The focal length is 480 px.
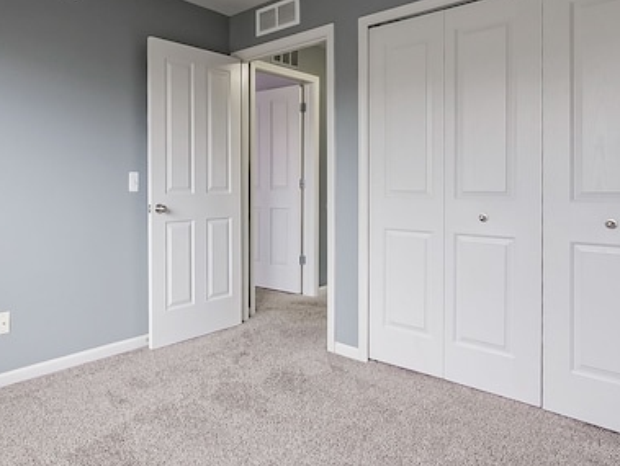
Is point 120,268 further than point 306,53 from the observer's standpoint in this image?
No

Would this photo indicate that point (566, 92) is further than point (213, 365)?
No

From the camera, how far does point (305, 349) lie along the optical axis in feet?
10.9

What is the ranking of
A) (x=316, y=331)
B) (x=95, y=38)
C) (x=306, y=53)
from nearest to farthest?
(x=95, y=38) → (x=316, y=331) → (x=306, y=53)

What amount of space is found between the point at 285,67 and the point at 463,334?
2893 mm

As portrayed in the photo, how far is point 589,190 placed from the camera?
237 centimetres

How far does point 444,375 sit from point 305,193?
2566mm

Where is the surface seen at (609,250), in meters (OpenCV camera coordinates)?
(1.28, 0.08, 2.34)

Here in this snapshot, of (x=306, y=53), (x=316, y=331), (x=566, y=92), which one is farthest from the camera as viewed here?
(x=306, y=53)

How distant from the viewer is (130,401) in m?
2.36

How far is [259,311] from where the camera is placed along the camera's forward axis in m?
4.27

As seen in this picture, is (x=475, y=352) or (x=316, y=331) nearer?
(x=475, y=352)

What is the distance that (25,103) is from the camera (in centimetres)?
251

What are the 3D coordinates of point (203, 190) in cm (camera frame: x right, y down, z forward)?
(-79, -31, 345)

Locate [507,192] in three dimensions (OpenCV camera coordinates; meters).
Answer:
(0.97, -0.21, 2.60)

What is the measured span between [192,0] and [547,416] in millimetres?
3378

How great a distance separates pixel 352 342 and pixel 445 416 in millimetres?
876

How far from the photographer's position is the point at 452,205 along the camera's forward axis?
2.77 metres

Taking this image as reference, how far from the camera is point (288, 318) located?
161 inches

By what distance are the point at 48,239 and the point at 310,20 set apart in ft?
7.24

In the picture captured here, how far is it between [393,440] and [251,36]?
2931 mm

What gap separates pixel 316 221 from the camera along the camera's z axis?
5012mm

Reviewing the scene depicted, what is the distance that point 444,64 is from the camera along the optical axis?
2754mm
